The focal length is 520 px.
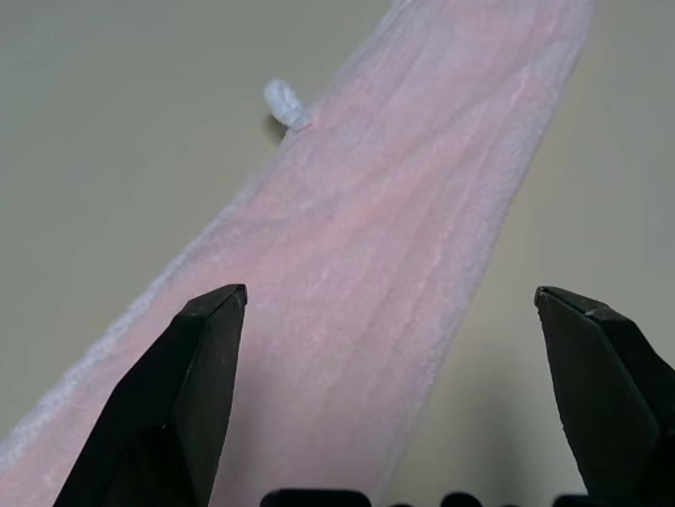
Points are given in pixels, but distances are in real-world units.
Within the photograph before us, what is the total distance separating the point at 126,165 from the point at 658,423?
10.62 inches

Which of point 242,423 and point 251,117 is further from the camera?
point 251,117

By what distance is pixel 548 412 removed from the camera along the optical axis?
0.16m

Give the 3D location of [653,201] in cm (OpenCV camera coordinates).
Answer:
(12.8, -2.1, 20.4)

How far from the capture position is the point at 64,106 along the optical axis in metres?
0.33

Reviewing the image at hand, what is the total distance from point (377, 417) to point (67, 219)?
0.19 m

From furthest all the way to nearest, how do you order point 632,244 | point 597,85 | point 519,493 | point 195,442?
1. point 597,85
2. point 632,244
3. point 519,493
4. point 195,442

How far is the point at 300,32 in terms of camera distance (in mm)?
331

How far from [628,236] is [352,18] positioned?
0.22 meters

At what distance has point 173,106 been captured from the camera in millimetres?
303

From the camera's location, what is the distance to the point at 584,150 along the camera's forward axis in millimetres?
227

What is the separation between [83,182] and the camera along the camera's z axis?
0.27 meters

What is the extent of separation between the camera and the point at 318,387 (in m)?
0.18

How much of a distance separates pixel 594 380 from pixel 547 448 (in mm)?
78

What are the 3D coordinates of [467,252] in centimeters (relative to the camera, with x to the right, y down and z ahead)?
(5.1, -0.1, 20.0)

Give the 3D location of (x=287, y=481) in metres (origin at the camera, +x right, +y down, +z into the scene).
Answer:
(-0.016, 0.072, 0.163)

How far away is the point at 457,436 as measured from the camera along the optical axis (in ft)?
0.54

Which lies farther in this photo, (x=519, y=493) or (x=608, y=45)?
(x=608, y=45)

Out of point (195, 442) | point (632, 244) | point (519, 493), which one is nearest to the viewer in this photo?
point (195, 442)

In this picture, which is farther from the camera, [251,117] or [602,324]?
[251,117]

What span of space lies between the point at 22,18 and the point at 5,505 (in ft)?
1.30

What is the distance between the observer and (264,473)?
166 millimetres

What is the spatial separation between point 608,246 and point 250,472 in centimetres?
15.4
